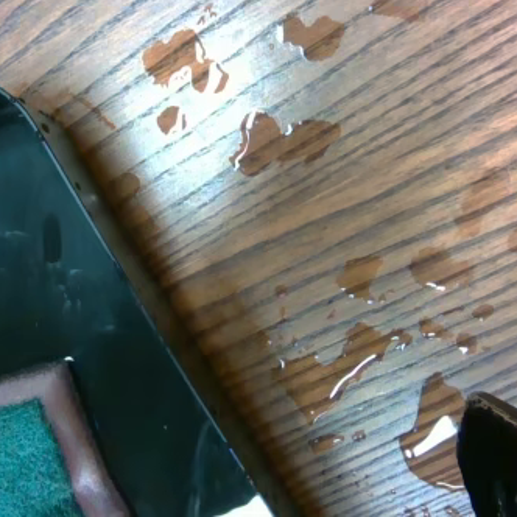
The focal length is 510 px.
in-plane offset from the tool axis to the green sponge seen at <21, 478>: 61 mm to the left, 64 mm down
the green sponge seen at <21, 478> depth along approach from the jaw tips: 39 mm
